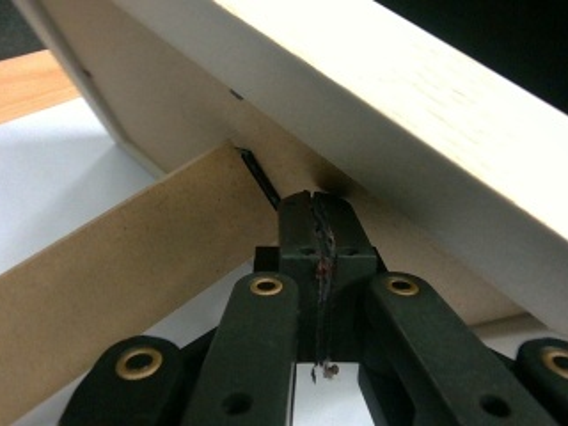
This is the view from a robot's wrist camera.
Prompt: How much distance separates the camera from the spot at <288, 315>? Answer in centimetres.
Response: Looks like 6.5 cm.

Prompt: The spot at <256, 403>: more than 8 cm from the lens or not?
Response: No.

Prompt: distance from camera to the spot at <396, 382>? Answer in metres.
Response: 0.071 m, roughly.

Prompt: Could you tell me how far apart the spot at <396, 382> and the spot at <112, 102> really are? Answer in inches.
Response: Roughly 8.7 in.

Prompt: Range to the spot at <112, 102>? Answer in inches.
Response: Close to 8.9 in.

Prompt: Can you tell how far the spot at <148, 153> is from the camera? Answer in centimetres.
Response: I'd say 26.3 cm.

